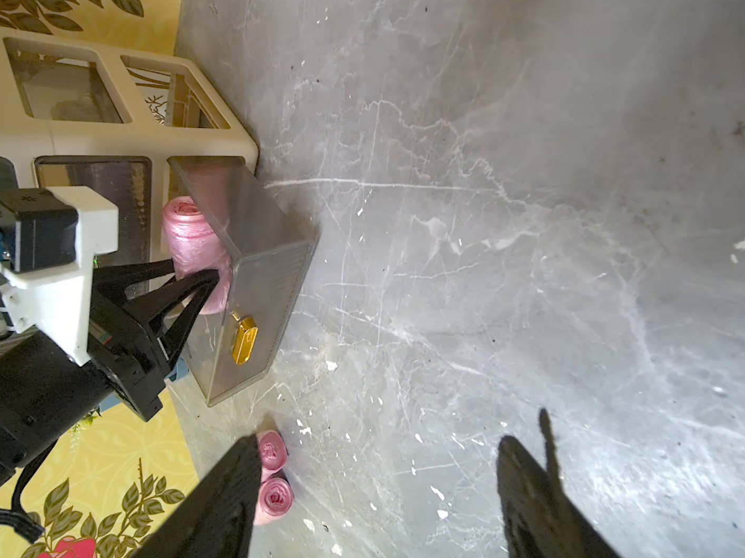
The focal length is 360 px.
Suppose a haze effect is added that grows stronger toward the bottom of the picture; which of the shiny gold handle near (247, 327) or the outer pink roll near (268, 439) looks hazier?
The outer pink roll.

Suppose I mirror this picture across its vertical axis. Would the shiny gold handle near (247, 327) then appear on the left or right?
Right.

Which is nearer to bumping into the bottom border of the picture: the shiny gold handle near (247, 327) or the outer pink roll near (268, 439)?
The outer pink roll.

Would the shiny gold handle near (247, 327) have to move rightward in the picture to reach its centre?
Yes.

